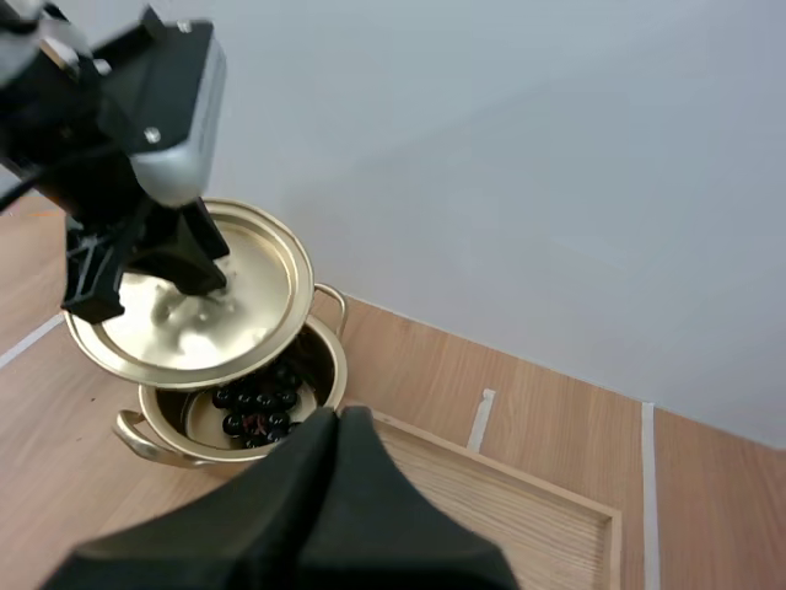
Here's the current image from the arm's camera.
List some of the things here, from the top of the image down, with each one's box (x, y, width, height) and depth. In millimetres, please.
1. gold metal pot: [113, 285, 235, 189]; 368 mm
2. wooden tray: [375, 412, 246, 178]; 385 mm

